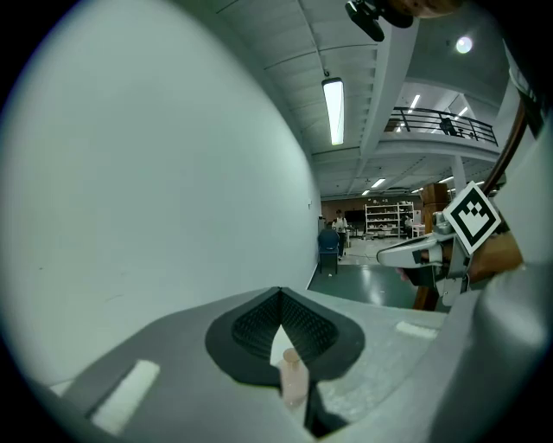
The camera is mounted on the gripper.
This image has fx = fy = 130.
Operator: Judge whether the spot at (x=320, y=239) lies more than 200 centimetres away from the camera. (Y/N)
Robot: Y
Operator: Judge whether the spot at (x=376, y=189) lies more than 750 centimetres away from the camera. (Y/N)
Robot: N
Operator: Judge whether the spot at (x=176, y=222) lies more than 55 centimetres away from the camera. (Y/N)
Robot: N
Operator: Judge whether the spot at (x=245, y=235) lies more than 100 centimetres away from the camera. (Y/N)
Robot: N
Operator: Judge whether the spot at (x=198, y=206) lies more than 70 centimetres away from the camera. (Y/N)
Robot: N
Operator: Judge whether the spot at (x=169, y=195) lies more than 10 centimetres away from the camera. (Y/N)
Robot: Y
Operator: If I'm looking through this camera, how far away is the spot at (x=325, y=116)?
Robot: 152.6 centimetres
